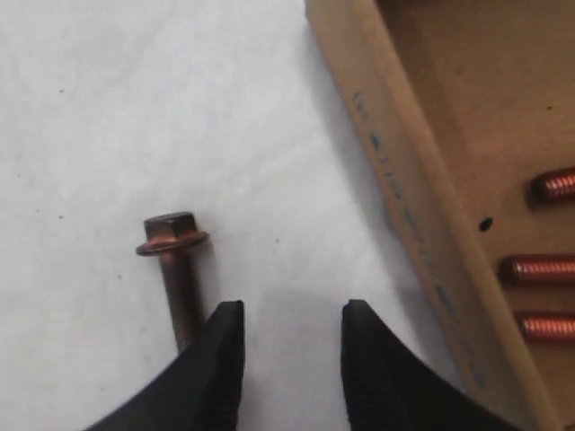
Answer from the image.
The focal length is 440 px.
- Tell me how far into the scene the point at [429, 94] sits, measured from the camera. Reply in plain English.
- 0.136 m or so.
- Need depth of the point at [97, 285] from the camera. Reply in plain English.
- Roughly 0.138 m.
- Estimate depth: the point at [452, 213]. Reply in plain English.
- I'd estimate 0.090 m.
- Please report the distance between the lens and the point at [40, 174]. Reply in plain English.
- About 0.137 m from the camera.
